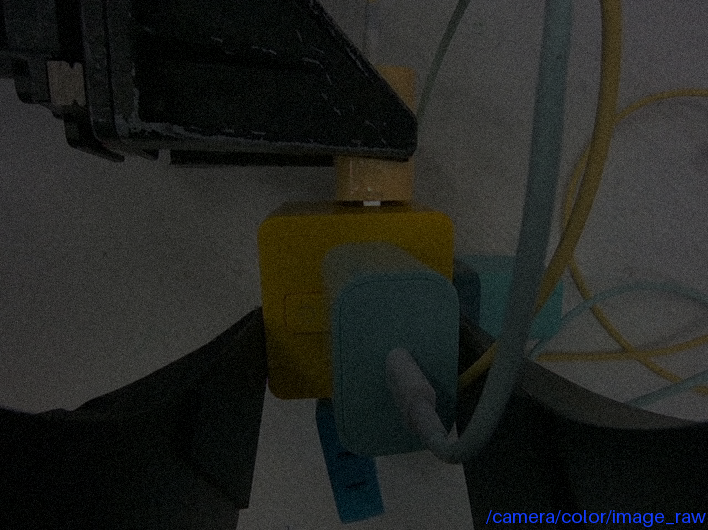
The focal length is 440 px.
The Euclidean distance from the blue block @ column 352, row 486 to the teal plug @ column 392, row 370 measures 7 cm.
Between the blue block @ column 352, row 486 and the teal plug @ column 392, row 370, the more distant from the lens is the blue block.
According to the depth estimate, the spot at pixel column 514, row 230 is 20 cm from the camera.
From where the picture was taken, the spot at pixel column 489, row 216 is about 20 cm away.
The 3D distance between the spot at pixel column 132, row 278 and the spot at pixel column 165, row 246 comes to 3 cm.
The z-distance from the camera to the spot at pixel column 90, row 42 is 9 cm.
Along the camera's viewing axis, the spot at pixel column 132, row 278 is 24 cm out.
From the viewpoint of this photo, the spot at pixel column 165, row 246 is 23 cm away.
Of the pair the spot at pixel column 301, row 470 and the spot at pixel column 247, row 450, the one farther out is the spot at pixel column 301, row 470.
